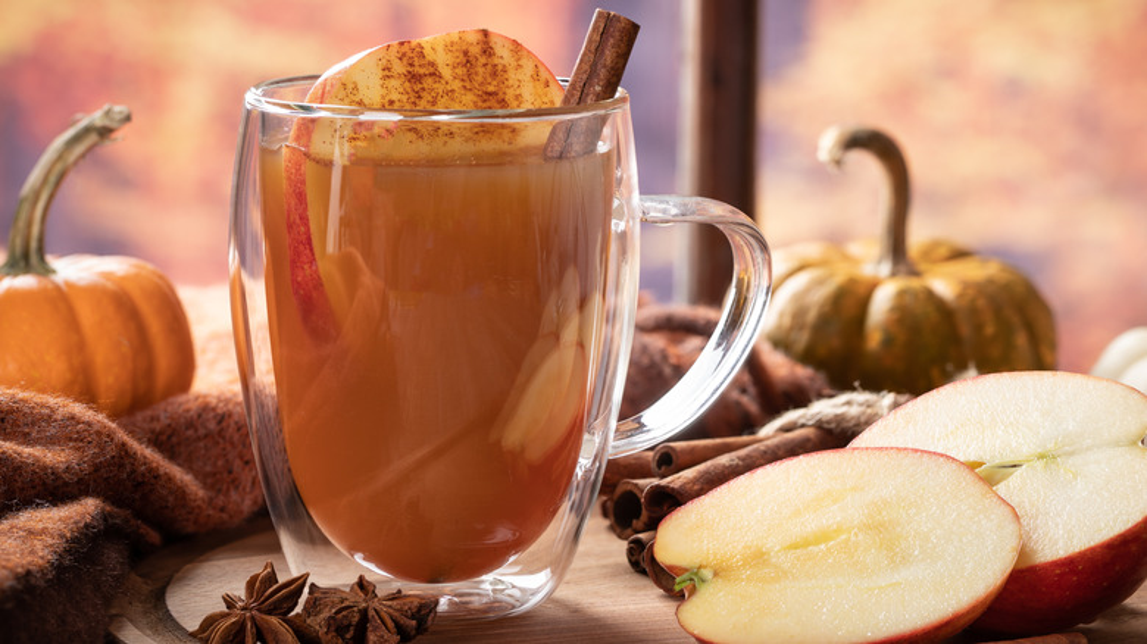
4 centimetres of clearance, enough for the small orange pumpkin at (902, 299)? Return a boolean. False
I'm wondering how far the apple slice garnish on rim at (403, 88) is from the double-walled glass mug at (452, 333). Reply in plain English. The distance is about 5 centimetres.
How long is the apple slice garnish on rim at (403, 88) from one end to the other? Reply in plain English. I make the apple slice garnish on rim at (403, 88) about 6 centimetres.
